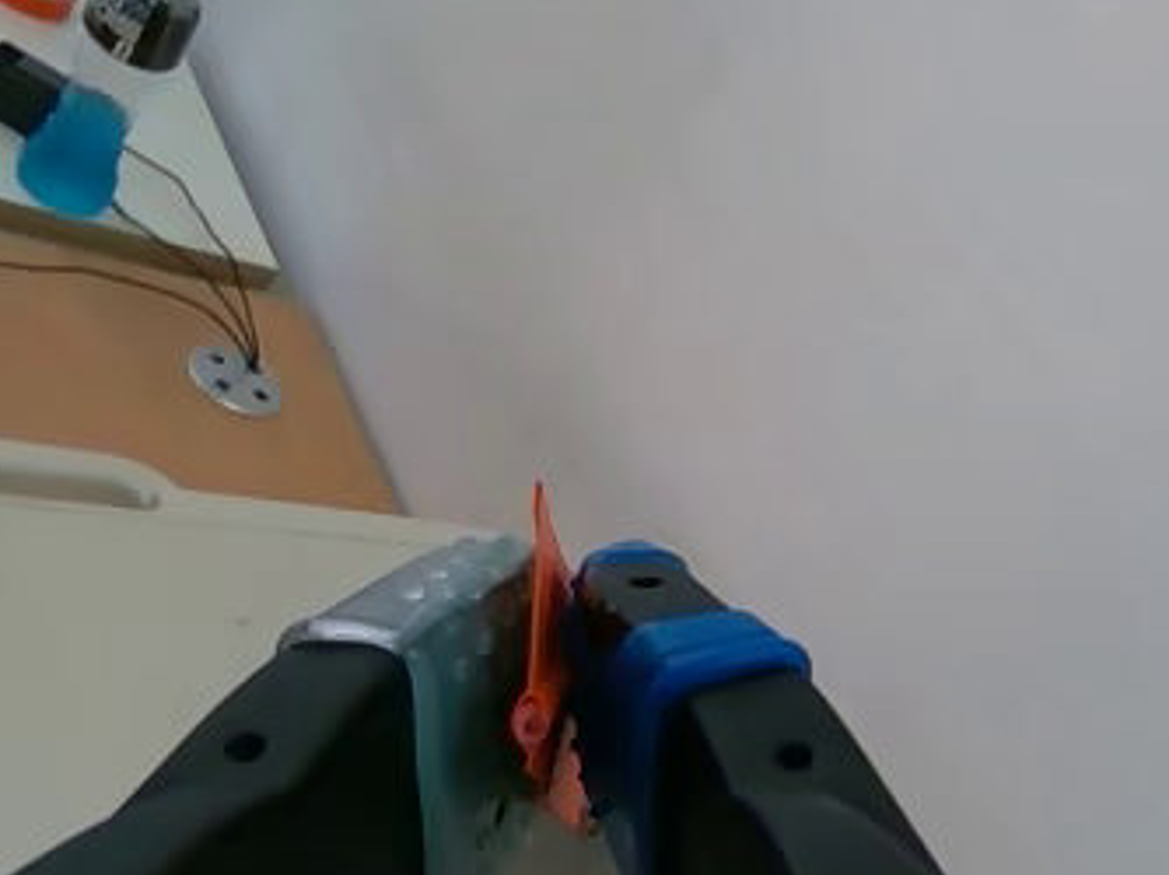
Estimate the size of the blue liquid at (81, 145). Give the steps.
Real size ~ 9.3 cm
Edges: (50, 208), (107, 95)
Size in the image = sqrt((107 - 50)**2 + (208 - 95)**2) = 127 px
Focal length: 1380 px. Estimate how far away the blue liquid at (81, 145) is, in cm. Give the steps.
Distance from the camera = focal length * real size / size in the image = 1380 * 9.3 / 127 = 101.1 cm
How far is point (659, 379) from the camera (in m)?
0.865
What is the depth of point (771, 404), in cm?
80.3
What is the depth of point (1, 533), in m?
0.494
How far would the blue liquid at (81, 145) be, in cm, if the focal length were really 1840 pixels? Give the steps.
Distance from the camera = focal length * real size / size in the image = 1840 * 9.3 / 127 = 134.7 cm
